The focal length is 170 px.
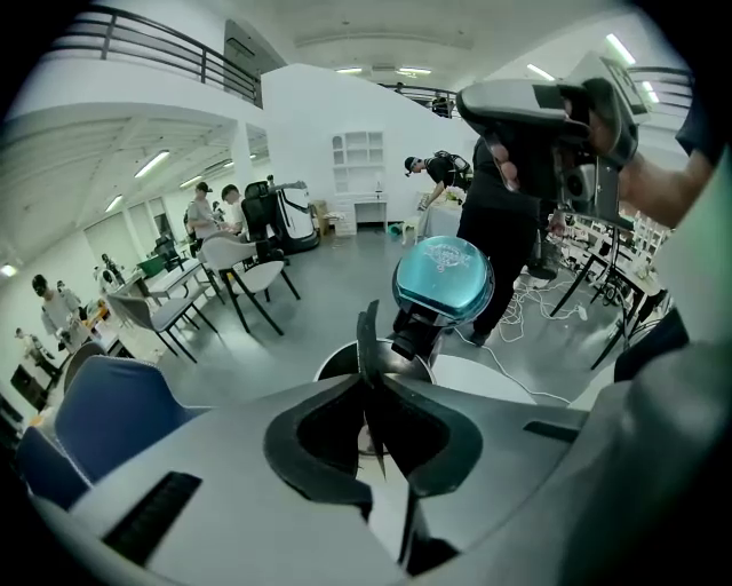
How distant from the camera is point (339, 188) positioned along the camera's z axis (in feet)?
11.084

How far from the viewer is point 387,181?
333.9 cm

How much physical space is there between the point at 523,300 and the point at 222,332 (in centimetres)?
315.5

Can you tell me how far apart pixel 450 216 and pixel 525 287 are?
140.6 cm

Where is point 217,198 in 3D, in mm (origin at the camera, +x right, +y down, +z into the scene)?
(-6026, -3796, 5287)

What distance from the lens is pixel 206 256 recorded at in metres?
1.019

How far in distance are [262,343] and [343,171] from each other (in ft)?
11.600

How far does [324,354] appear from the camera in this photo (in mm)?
1251

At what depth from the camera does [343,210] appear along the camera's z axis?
3.395 m

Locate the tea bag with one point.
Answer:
(367, 338)

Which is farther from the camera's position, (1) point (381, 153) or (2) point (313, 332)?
(1) point (381, 153)

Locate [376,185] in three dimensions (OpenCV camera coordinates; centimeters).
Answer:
(23.8, -227.1, 338.9)

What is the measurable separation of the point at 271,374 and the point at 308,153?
12.973 ft

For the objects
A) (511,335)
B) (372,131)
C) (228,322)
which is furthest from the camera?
(372,131)

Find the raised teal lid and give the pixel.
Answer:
(443, 275)

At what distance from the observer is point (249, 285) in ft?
3.920

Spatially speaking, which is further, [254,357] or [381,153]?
[381,153]

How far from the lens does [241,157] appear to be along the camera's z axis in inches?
85.95

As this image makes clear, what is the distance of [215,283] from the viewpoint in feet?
6.376

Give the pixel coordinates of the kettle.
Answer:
(335, 364)
